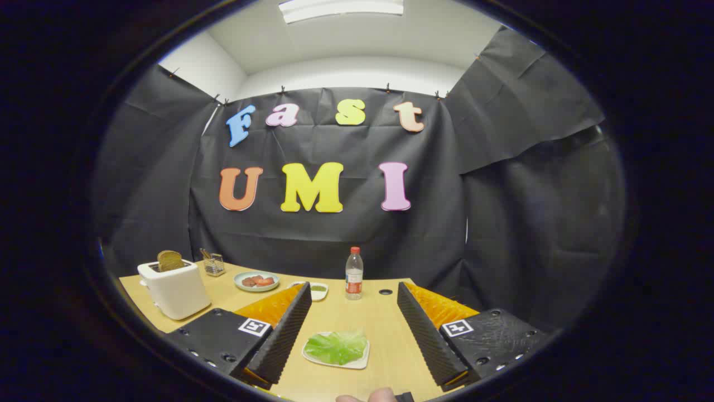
Question: what is distance between point (x=359, y=190) and point (x=473, y=264)
Use millimetres.
Answer: ~802 millimetres.

Question: what is distance between point (x=348, y=144) and point (x=463, y=184)
Use millimetres.
Answer: ~745 millimetres.

Question: What depth would a depth sensor at the camera report for point (x=463, y=184)? Use millimetres.
Answer: ~939 millimetres.

